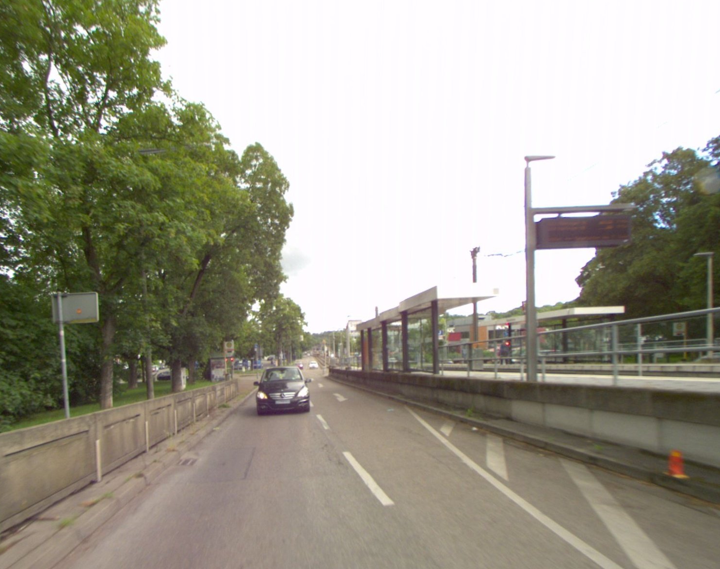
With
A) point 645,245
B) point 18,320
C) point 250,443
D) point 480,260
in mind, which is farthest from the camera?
point 645,245

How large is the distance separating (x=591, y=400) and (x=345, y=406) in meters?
11.2

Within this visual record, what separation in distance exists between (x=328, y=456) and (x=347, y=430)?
300cm

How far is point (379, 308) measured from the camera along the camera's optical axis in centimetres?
5026

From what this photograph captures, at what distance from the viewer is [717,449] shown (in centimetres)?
518

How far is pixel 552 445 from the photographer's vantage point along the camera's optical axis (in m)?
7.57

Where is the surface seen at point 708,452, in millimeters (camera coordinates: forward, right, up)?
(5242, 3727, -1872)

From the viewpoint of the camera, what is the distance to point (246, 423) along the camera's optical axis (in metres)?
12.7

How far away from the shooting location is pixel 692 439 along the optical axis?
534cm

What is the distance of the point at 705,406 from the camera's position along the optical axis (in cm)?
566

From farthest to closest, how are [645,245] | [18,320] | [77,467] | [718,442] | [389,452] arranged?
[645,245] → [18,320] → [389,452] → [718,442] → [77,467]

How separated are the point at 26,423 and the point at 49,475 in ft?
28.4

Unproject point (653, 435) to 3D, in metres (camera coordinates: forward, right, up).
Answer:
(5.99, 3.63, -1.94)

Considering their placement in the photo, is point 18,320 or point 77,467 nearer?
point 77,467

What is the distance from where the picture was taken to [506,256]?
84.3ft

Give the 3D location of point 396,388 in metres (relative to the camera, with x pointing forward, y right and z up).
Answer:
(18.40, 1.44, -4.36)

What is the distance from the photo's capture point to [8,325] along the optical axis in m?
9.38

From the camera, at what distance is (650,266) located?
34552 mm

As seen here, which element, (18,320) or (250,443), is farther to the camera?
(18,320)

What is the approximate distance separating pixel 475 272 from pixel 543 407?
17.6 meters

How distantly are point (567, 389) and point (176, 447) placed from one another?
7847mm

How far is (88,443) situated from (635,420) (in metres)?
7.00

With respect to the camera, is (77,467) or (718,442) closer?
(77,467)
